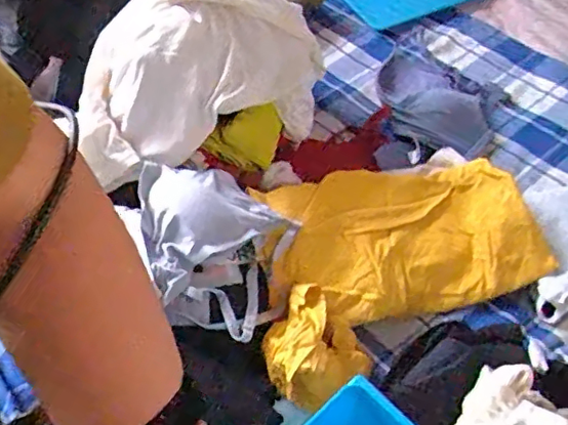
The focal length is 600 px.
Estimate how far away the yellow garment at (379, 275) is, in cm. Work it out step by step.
Edge pixels: (265, 365), (530, 210)
True span ≈ 36.0 cm
Span in pixels = √((530 - 265)² + (365 - 210)²) = 307 px
Distance = focal length × true span / span in pixels = 600 × 36.0 / 307 = 70.4 cm
